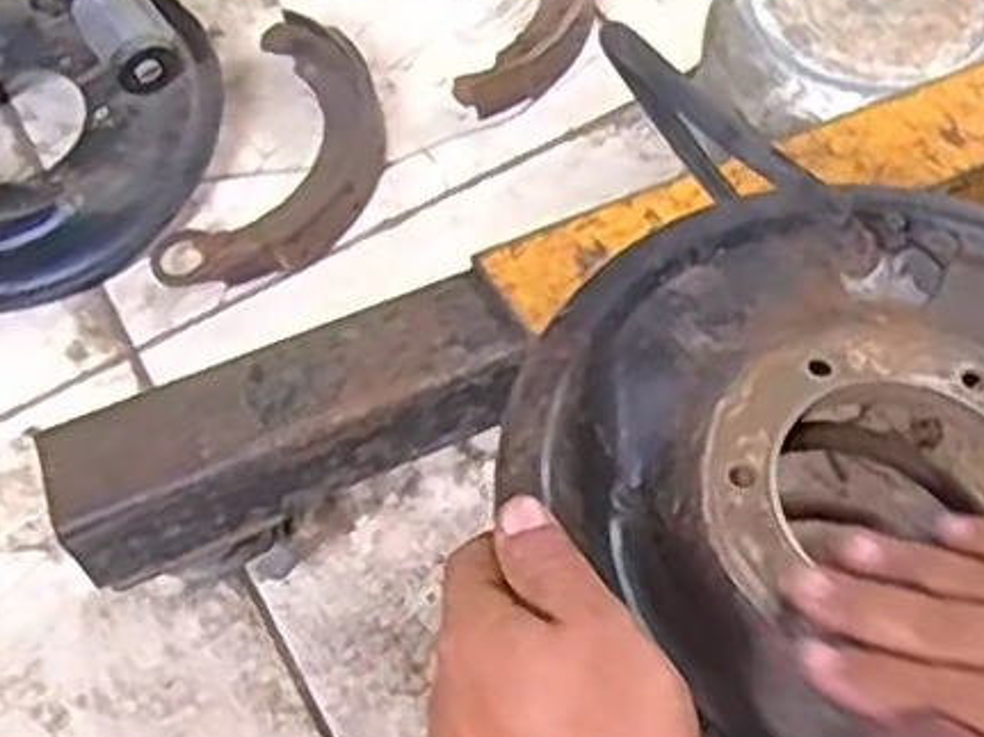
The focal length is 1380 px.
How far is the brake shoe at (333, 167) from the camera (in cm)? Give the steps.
Opposite edges: (320, 22), (184, 287)
True size parallel to the image plane ~ 20.6 cm
Apparent size = sqrt((320 - 184)**2 + (287 - 22)**2) = 298 px
Distance = focal length * true size / apparent size = 1380 * 20.6 / 298 = 95.4 cm
